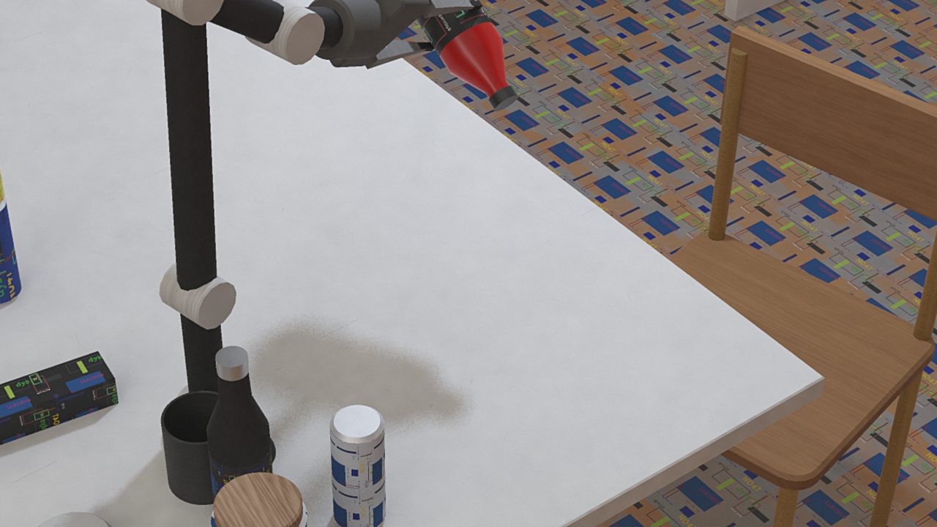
Q: So how far away from us is the bottle at 236,423 in this picture, in meters? Roughly is fine.
A: From the look of it, the bottle at 236,423 is 1.7 m from the camera.
Q: So how far away from us is the can at 358,467 in this picture, in meters? Roughly is fine.
A: From the look of it, the can at 358,467 is 1.8 m from the camera.
Q: So how far away from us is the spot at 533,380 in this picture, in meters? Roughly is fine.
A: From the look of it, the spot at 533,380 is 2.0 m from the camera.
Q: So how far away from us is the spot at 291,447 in this picture, in meters? Roughly is fine.
A: From the look of it, the spot at 291,447 is 1.9 m from the camera.
Q: So how far away from us is the spot at 383,195 in this picture, in meters? Roughly is fine.
A: From the look of it, the spot at 383,195 is 2.3 m from the camera.
Q: So how far away from us is the spot at 282,451 in this picture, in meters? Roughly is fine.
A: From the look of it, the spot at 282,451 is 1.9 m from the camera.
Q: Depth reading at the spot at 856,461, in meters? Roughly is fine.
A: The estimated depth of the spot at 856,461 from the camera is 3.3 m.
